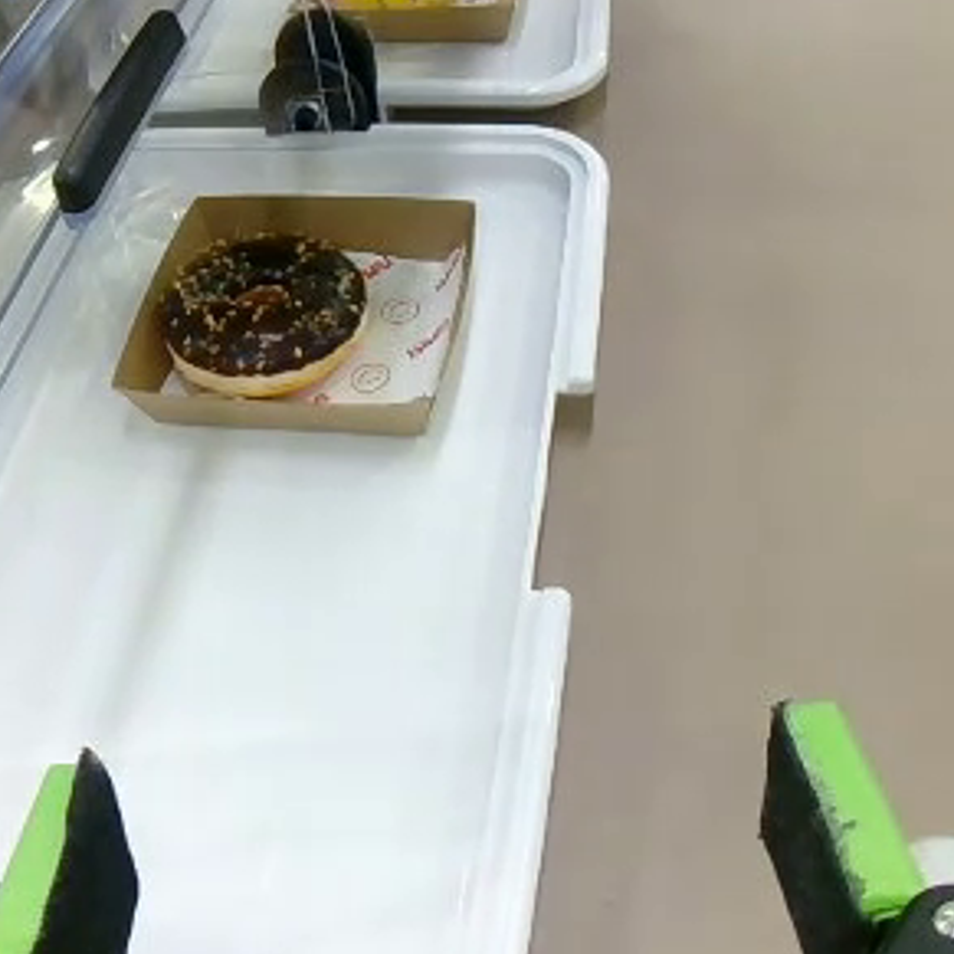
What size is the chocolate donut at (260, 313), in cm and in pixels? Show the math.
Real span: about 9.0 cm
Edge pixels: (162, 314), (362, 314)
Apparent span = 362 - 162 = 200 px
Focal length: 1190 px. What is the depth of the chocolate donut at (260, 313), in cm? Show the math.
Distance = focal length * real span / apparent span = 1190 * 9.0 / 200 = 53.5 cm
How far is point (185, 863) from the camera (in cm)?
38.6
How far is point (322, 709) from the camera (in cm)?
42.0
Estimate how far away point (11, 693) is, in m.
0.44
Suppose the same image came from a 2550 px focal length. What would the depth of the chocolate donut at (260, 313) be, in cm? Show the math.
Distance = focal length * real span / apparent span = 2550 * 9.0 / 200 = 114.8 cm
